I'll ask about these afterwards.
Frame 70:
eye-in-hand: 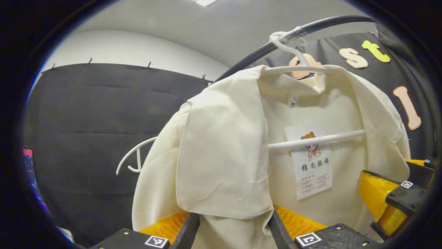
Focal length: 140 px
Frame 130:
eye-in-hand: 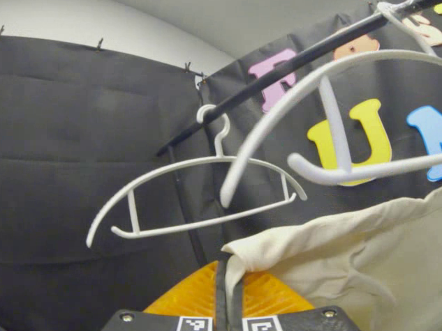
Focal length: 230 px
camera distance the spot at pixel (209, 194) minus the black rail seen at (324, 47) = 88.5 centimetres
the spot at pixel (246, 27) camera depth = 227.7 centimetres
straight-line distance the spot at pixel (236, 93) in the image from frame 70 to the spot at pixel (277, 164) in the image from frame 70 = 9.1 centimetres
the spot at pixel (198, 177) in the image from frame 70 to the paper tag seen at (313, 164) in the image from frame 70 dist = 12.1 centimetres
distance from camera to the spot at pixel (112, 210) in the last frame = 75.3 centimetres
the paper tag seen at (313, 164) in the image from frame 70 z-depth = 12.2 centimetres
